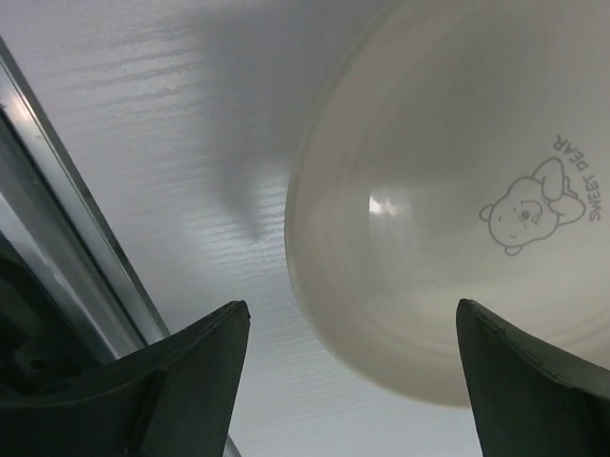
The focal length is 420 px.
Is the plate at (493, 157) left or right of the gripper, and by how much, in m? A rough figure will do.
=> 0.05 m to the right
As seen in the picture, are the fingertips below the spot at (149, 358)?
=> no
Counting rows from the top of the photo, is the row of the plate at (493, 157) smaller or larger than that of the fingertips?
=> smaller
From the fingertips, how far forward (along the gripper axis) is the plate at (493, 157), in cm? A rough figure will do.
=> 4 cm
